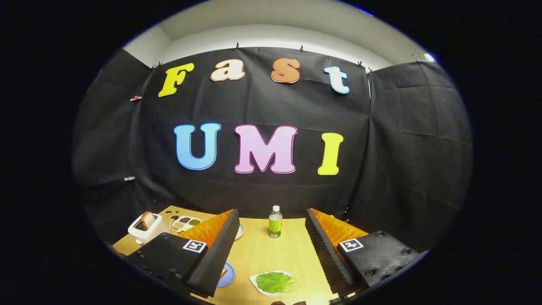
Of the pale wooden desk located at (275, 254) and the white divided dish located at (185, 222), which has the smaller depth?
The pale wooden desk.
What depth does the camera see pixel (260, 260) at in millimetres? Don't use digits.
Four hundred eleven millimetres.
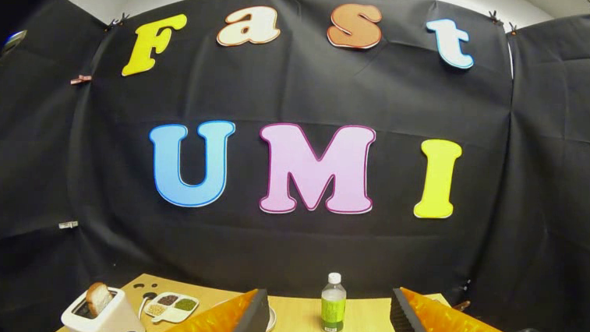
What depth does the camera see pixel (165, 150) at in millimetres? Don't use digits.
Eight hundred forty-five millimetres.
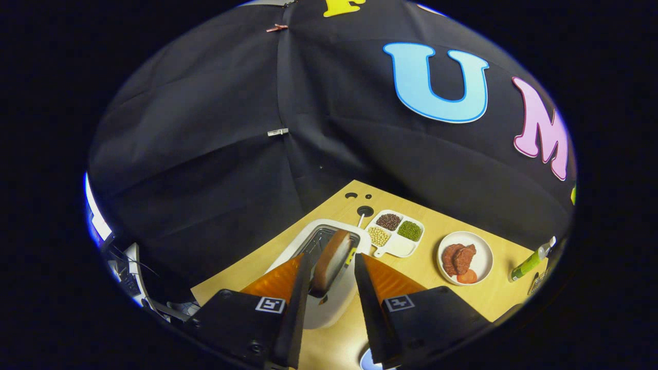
What depth does the camera see the white toaster located at (329, 224) at in millimetres? Don't use digits.
Two hundred ninety-four millimetres.
